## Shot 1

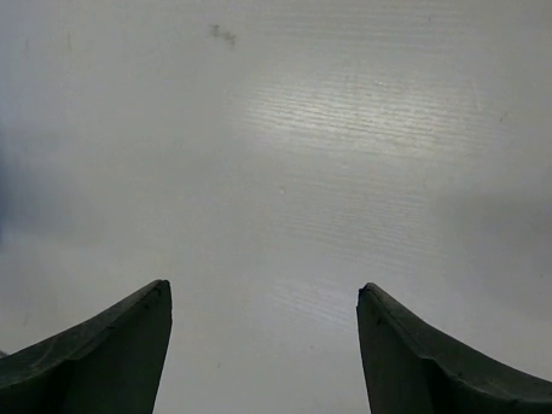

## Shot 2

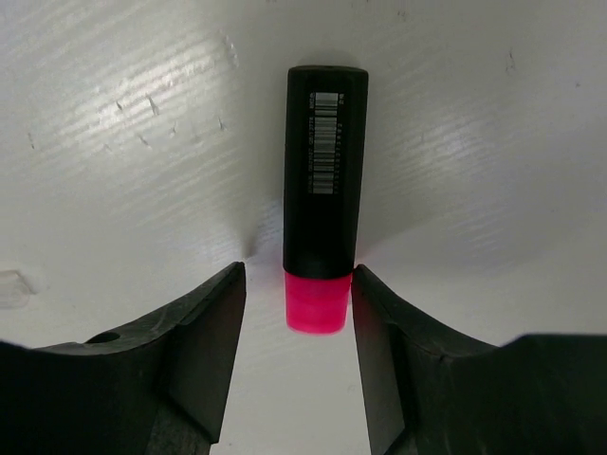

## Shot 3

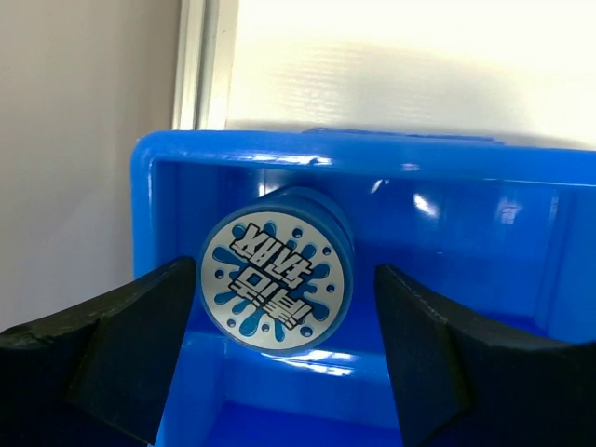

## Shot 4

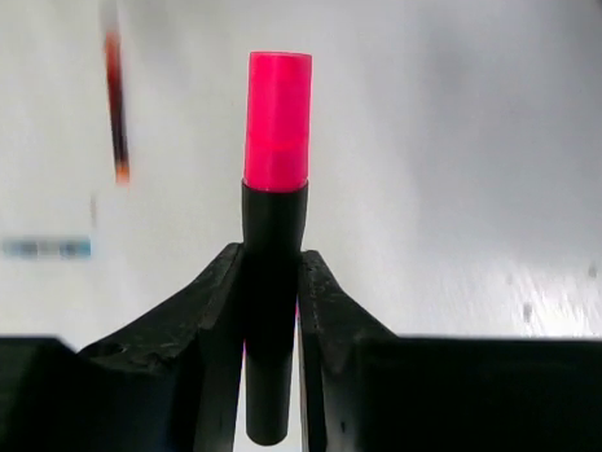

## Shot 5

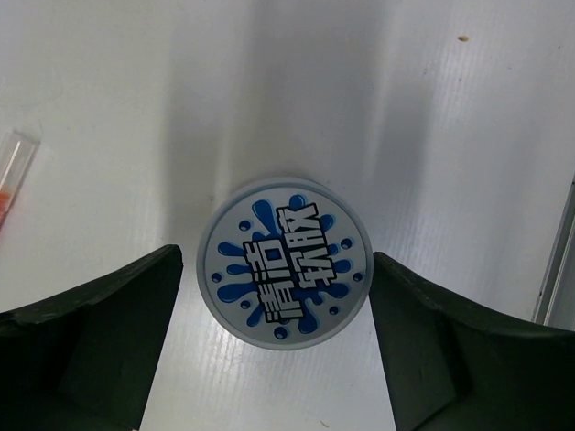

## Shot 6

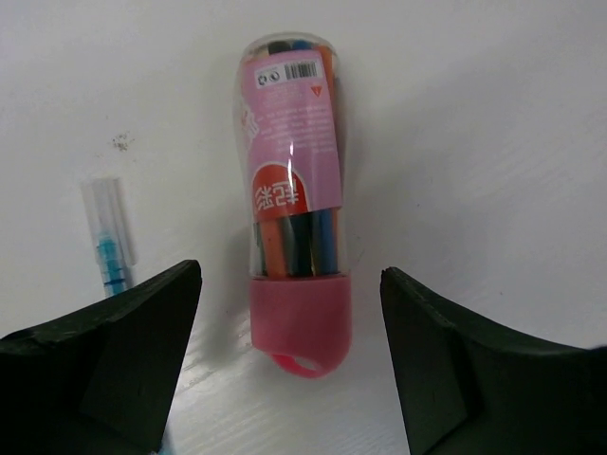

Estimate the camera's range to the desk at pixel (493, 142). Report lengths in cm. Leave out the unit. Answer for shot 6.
18.2
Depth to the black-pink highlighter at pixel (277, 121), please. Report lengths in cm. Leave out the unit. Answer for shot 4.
11.7
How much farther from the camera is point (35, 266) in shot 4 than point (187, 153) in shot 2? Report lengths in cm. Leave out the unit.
34.5
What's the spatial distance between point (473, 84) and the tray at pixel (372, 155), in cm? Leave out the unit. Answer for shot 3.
10.5
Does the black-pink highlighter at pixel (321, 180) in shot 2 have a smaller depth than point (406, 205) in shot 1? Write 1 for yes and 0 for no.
1
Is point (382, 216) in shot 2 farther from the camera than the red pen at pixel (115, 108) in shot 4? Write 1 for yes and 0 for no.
0
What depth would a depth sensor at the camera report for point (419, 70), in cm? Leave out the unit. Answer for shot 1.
28.9
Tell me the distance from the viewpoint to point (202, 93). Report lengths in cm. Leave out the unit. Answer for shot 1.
37.5
